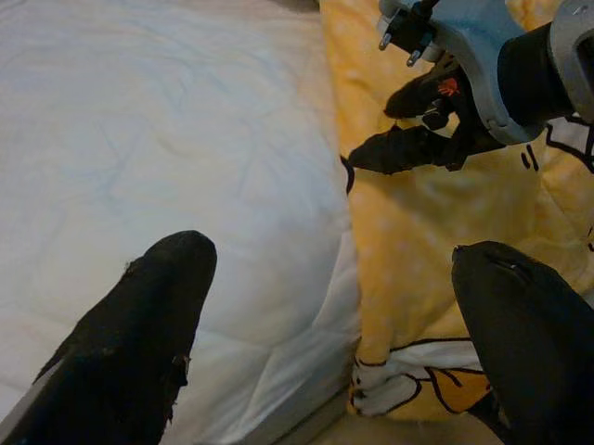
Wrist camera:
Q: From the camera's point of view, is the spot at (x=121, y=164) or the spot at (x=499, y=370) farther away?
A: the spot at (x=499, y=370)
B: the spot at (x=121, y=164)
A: B: the spot at (x=121, y=164)
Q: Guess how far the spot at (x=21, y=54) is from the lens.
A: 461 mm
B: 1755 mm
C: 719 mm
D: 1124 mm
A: A: 461 mm
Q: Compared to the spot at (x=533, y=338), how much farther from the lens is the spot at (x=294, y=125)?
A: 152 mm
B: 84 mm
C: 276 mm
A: C: 276 mm
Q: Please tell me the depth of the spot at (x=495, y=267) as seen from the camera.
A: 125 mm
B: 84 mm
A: B: 84 mm
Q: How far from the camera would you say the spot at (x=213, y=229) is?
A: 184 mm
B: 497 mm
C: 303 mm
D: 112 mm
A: C: 303 mm
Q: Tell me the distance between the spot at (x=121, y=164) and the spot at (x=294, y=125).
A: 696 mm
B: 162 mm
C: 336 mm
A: B: 162 mm
